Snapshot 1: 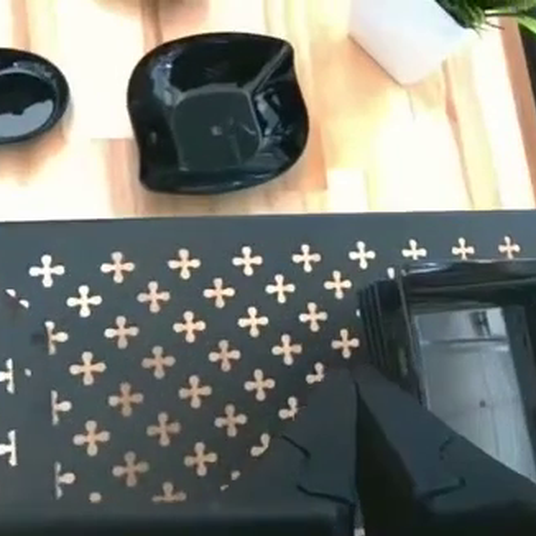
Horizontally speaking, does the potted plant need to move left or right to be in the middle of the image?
Left.
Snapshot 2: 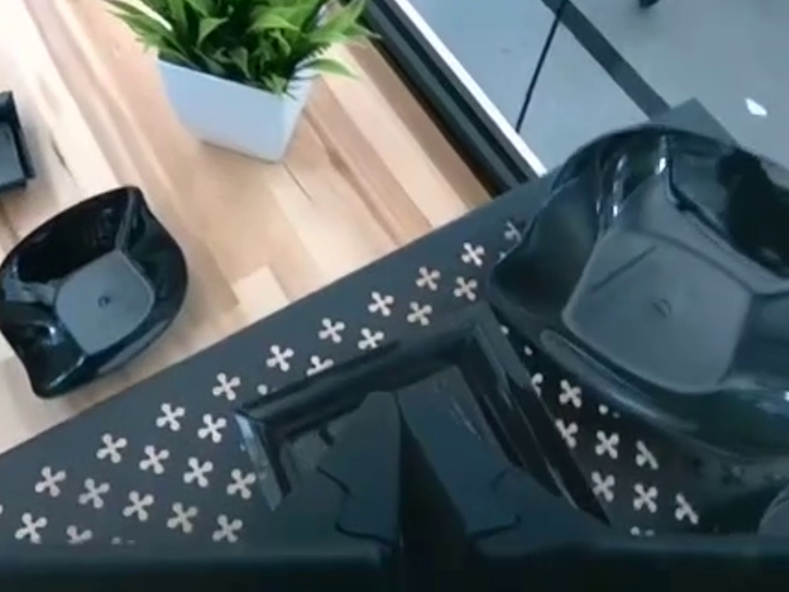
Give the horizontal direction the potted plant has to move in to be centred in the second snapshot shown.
Right.
